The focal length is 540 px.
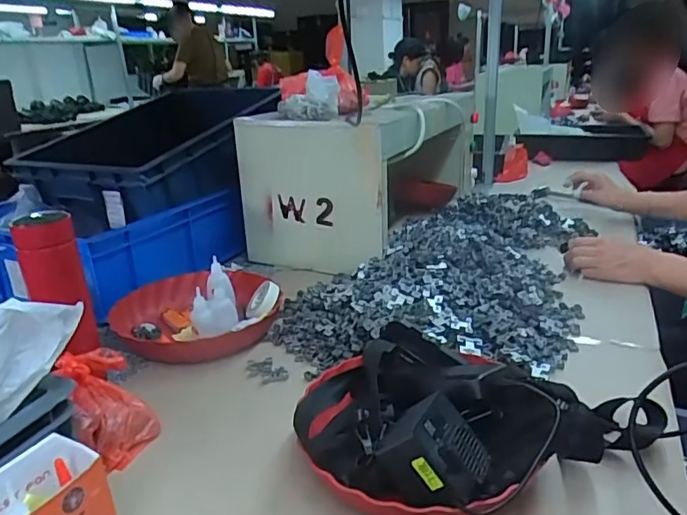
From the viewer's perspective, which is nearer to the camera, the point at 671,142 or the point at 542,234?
the point at 542,234

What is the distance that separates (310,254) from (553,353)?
19.65 inches

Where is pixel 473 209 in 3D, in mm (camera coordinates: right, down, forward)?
(296, -109, 1237)

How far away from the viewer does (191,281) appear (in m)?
0.907

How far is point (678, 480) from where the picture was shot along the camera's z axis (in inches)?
20.00

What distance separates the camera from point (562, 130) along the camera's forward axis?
6.897 ft

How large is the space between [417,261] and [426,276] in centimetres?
5.1

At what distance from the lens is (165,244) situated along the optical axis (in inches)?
38.94

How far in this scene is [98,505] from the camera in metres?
0.423

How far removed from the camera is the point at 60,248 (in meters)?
0.644

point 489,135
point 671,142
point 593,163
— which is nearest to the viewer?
point 489,135

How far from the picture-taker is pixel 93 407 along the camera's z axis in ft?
1.796

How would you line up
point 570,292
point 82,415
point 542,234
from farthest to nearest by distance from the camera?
point 542,234 > point 570,292 > point 82,415

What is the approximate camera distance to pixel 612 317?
2.692ft

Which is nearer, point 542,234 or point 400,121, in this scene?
point 400,121

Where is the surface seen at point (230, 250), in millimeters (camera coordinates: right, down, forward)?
(-233, -14, 1124)

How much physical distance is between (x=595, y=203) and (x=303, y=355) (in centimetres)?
91.1

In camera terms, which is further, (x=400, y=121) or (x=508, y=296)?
(x=400, y=121)

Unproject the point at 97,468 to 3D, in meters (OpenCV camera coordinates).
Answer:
(-0.187, 0.161, 0.416)

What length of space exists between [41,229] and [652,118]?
104.18 inches

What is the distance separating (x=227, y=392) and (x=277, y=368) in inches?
2.76

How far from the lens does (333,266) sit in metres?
1.056

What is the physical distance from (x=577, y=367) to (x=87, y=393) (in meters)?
0.593
